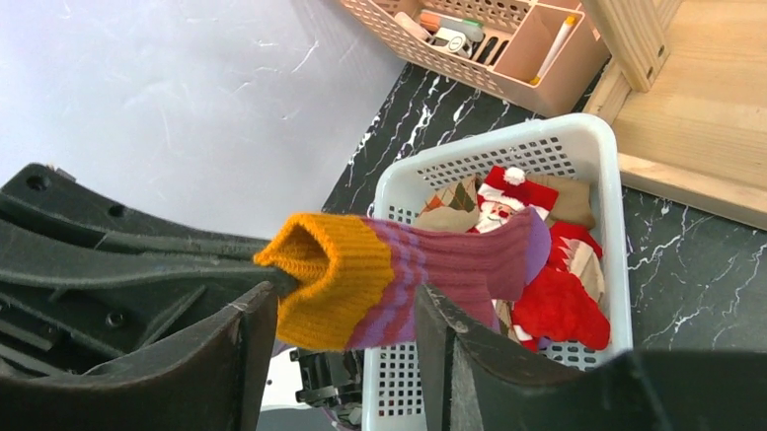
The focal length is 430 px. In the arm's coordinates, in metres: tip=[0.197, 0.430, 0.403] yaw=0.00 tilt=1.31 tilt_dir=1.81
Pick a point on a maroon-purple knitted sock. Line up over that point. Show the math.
Maroon-purple knitted sock: pixel (460, 261)
Spot straight below the gripper: (614, 355)
Offset right in the image ≈ 0.001 m
Offset up in the image ≈ 0.029 m
Image right, in the arm's axes = (cos(yaw), sin(yaw)) = (cos(0.00), sin(0.00)) = (1.000, 0.000)
Image up, in the arm's axes = (-sin(yaw), cos(yaw)) = (0.000, 1.000)
Move = offset right * image right + offset up * image up = 0.001 * (1.000, 0.000) + 0.029 * (0.000, 1.000) = (0.001, 0.029) m
New position = tip + move = (0.197, 0.430) + (0.001, 0.029) = (0.198, 0.459) m
Distance to move = sqrt(0.001^2 + 0.029^2) = 0.029 m
Lined up before the move (within 0.02 m)? 0.029 >= 0.02, so no
